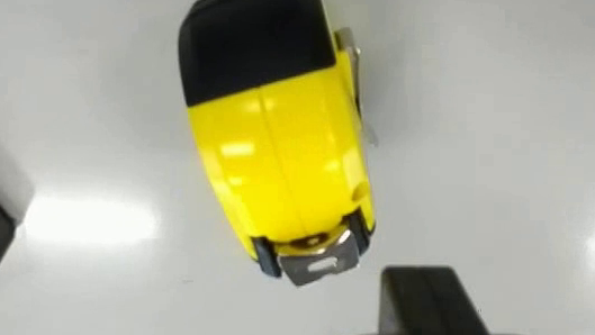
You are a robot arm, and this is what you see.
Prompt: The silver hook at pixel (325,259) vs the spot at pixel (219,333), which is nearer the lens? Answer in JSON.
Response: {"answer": "silver hook at pixel (325,259)"}

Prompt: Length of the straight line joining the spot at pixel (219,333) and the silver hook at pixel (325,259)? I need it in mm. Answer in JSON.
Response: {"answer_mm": 138}

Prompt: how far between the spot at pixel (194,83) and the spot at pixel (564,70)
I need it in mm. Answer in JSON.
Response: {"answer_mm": 142}

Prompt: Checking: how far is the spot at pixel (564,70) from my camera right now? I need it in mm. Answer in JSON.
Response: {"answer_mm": 300}

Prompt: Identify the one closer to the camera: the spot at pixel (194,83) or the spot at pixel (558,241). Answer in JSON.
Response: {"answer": "spot at pixel (194,83)"}

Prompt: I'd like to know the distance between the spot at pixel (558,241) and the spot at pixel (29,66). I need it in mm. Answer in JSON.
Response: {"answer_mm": 216}

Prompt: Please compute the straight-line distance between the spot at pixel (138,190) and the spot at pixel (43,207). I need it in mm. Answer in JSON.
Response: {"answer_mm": 40}

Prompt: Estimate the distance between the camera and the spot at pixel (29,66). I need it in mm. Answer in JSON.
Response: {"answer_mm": 296}

